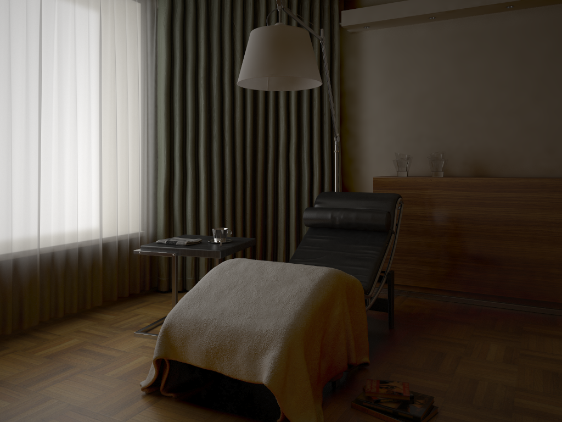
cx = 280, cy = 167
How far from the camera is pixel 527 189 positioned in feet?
10.7

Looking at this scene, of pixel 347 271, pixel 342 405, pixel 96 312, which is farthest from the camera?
pixel 96 312

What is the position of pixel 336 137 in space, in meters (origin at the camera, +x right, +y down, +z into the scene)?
(0.42, -0.22, 3.62)

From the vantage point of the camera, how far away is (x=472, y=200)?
3423mm

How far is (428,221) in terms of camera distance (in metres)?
3.57

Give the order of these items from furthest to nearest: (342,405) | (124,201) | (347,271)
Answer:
(124,201) > (347,271) > (342,405)

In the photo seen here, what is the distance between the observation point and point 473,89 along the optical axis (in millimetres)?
3834

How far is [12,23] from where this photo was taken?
9.08 feet

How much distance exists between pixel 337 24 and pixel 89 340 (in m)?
3.04

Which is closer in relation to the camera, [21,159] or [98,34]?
[21,159]

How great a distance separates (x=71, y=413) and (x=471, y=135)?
3.26m

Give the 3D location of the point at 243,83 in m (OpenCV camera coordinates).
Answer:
(-0.20, -0.46, 2.66)

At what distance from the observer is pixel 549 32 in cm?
358

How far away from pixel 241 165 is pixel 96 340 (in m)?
1.70

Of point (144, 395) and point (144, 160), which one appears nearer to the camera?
point (144, 395)

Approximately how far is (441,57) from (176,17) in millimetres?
2134

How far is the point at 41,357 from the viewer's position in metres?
2.48

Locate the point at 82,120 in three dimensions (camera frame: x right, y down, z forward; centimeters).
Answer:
(-131, -31, 320)

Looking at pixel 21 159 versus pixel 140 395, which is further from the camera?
pixel 21 159

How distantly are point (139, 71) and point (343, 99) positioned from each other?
1776 millimetres

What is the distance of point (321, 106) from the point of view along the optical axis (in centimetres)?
414

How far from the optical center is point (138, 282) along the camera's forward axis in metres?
3.58

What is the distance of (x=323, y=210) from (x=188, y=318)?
4.54ft
